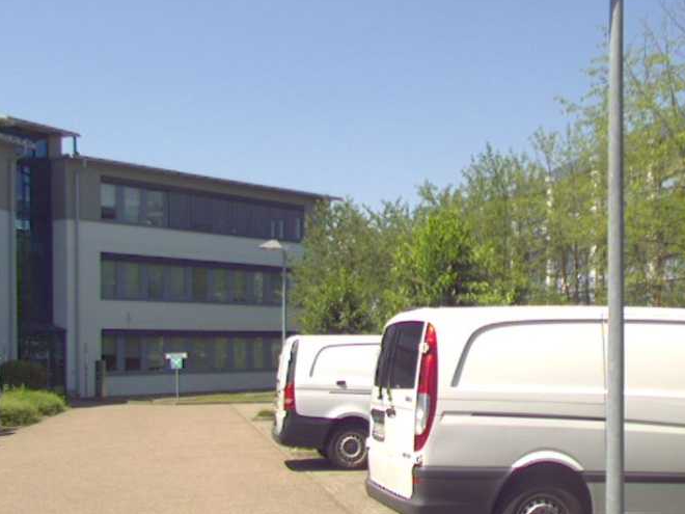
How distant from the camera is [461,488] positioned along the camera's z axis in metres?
7.06

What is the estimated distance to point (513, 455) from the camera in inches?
280

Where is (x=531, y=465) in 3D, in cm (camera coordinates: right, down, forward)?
(135, 144, 717)

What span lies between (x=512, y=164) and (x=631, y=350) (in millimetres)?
31557

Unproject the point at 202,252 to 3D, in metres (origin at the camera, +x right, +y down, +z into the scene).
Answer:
(-6.40, -0.13, 49.59)

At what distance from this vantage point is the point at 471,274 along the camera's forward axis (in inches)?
684

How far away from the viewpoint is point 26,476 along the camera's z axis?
600 inches

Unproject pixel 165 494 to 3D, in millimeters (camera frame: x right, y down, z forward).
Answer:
(-2091, 2756, 12406)

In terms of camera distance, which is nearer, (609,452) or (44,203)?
(609,452)

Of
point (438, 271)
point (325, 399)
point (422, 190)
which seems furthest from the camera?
point (422, 190)

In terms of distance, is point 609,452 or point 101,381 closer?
point 609,452

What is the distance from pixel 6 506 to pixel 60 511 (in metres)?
0.88

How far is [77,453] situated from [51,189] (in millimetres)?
27284

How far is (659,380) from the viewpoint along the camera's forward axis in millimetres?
7468

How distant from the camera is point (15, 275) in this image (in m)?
41.9

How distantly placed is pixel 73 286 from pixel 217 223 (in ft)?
27.8

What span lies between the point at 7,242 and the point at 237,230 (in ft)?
41.3

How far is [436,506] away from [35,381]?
111ft

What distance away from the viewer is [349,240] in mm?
42938

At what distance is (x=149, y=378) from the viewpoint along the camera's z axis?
47.2 meters

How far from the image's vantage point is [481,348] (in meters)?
7.29

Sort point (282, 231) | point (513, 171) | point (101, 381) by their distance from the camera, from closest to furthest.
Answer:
point (513, 171)
point (101, 381)
point (282, 231)

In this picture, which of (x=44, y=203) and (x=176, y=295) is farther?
(x=176, y=295)
